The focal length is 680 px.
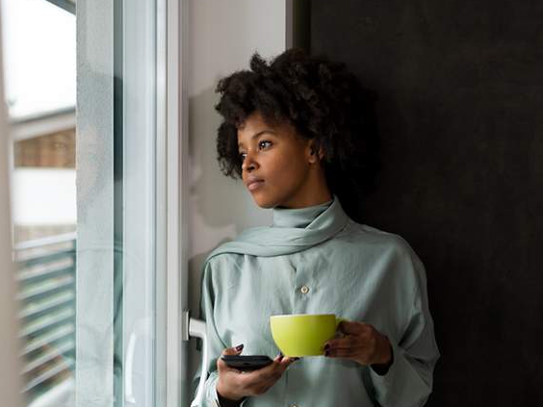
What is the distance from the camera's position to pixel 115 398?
1.19 metres

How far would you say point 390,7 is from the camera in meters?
1.45

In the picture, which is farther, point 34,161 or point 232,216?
point 232,216

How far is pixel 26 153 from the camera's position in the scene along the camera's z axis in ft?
2.68

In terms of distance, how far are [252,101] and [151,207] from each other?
0.32 meters

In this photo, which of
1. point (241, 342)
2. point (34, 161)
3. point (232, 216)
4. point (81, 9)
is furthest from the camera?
point (232, 216)

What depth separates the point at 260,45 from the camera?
4.96ft

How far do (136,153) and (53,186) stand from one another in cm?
43

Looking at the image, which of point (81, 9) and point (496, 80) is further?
point (496, 80)

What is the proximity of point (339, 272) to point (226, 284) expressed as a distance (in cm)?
23

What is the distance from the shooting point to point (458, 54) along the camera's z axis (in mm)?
1425

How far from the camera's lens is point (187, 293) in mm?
1508

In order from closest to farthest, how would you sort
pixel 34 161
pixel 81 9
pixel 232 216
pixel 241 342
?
pixel 34 161 → pixel 81 9 → pixel 241 342 → pixel 232 216

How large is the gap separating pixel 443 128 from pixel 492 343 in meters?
0.45

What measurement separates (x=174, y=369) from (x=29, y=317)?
0.69m

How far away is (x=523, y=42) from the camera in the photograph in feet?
4.59

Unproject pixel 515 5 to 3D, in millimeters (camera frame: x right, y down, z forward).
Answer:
(491, -400, 1403)

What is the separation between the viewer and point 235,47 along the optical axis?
1.53 meters

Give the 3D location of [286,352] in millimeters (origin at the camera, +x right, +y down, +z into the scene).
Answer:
(25, 248, 1124)

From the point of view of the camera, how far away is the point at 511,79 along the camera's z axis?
140cm

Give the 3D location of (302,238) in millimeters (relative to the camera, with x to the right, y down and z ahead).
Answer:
(60, 68, 1320)

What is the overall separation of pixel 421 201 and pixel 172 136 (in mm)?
548

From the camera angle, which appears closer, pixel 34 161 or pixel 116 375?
pixel 34 161
